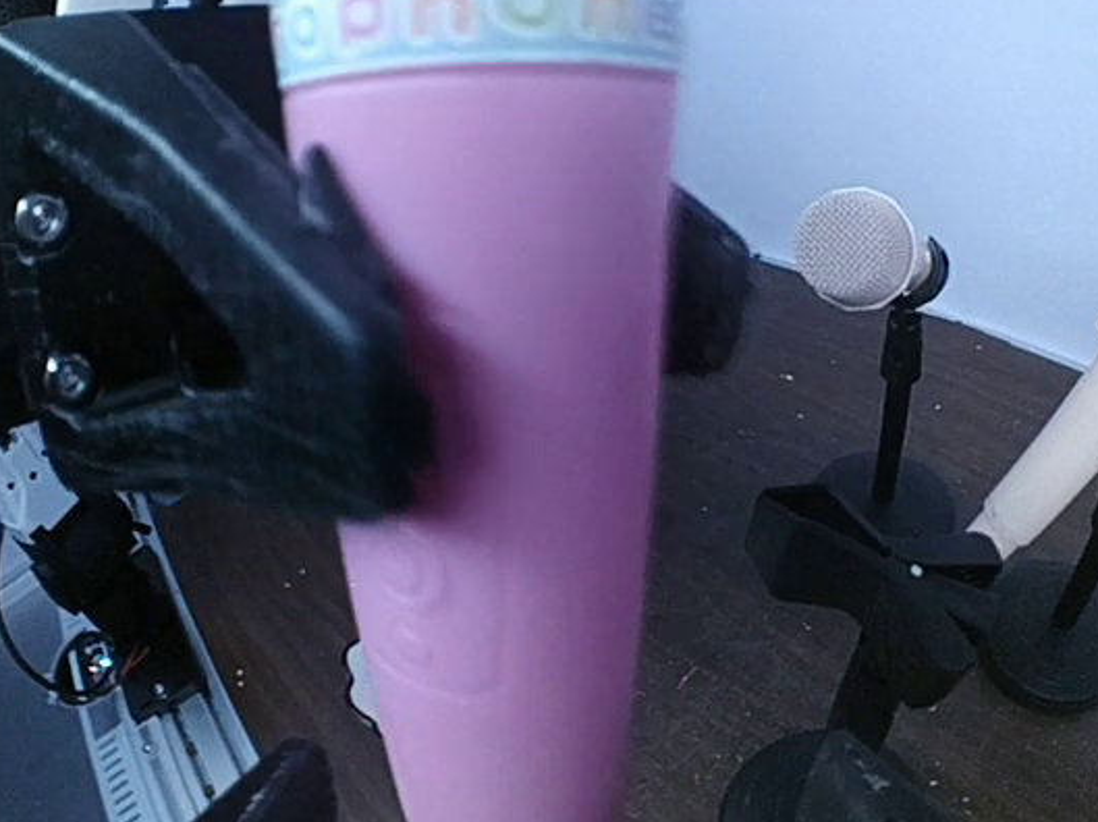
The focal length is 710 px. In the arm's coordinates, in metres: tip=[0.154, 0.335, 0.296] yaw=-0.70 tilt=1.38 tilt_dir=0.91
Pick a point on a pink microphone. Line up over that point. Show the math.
Pink microphone: pixel (478, 59)
Where the gripper would land: (568, 779)
Error right in the picture ≈ 0.013 m (measured parallel to the ground, though from here the point appears left of the landing spot)
Error up in the picture ≈ 0.005 m
Picture right, in the arm's axes = (cos(yaw), sin(yaw)) = (cos(-0.70), sin(-0.70)) = (0.765, -0.644)
Picture up, in the arm's axes = (-sin(yaw), cos(yaw)) = (0.644, 0.765)
Move = error right · picture right + error up · picture up = 0.013 · (0.765, -0.644) + 0.005 · (0.644, 0.765) = (0.013, -0.005) m
Goal = tip + move = (0.154, 0.335) + (0.013, -0.005) = (0.167, 0.330) m
Distance to move = √(0.013² + (-0.005)²) = 0.014 m
Lined up before moving (within 0.02 m)? 0.014 < 0.02, so yes
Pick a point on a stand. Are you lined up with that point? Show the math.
Stand: pixel (1059, 644)
Where the gripper would land: (568, 779)
Error right in the picture ≈ 0.250 m
Error up in the picture ≈ 0.144 m
Picture right, in the arm's axes = (cos(yaw), sin(yaw)) = (cos(-0.70), sin(-0.70)) = (0.765, -0.644)
Picture up, in the arm's axes = (-sin(yaw), cos(yaw)) = (0.644, 0.765)
Move = error right · picture right + error up · picture up = 0.250 · (0.765, -0.644) + 0.144 · (0.644, 0.765) = (0.284, -0.051) m
Goal = tip + move = (0.154, 0.335) + (0.284, -0.051) = (0.438, 0.284) m
Distance to move = √(0.284² + (-0.051)²) = 0.289 m
Lined up (within 0.02 m)? 0.289 ≥ 0.02, so no
